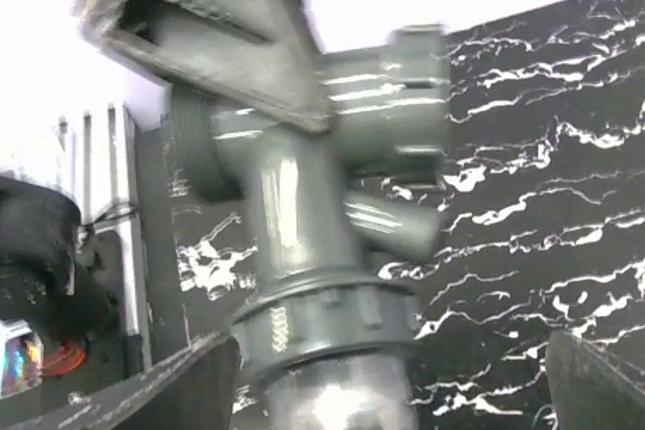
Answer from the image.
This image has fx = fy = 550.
grey collar visible: True
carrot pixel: Not in the image
